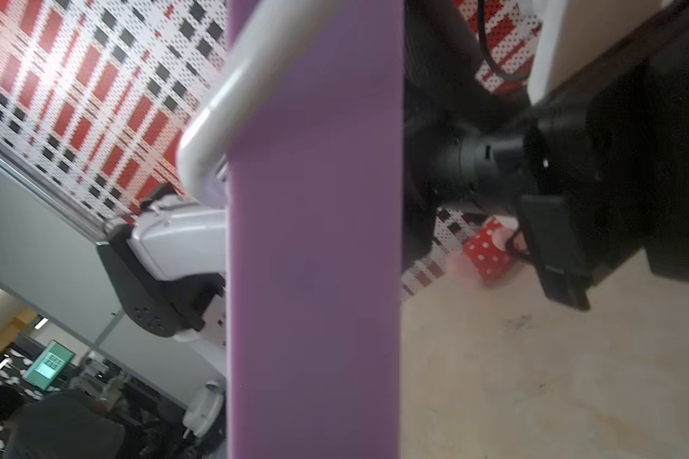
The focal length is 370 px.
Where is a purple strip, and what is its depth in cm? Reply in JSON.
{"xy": [314, 158], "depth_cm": 6.6}
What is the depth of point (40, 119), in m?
0.688
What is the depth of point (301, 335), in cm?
7.0
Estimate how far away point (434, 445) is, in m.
0.477
